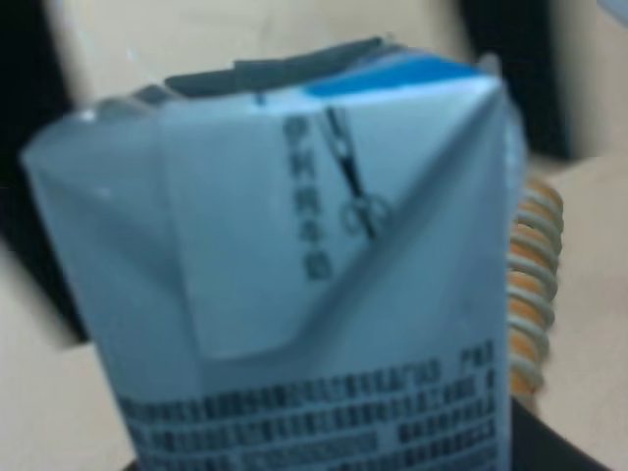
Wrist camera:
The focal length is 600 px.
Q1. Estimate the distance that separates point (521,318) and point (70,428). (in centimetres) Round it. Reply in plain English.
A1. ~22 centimetres

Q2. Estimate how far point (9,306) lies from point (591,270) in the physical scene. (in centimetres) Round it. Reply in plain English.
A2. I get 34 centimetres.

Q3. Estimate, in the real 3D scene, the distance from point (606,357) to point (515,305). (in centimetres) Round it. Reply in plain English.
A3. Best guess: 13 centimetres.

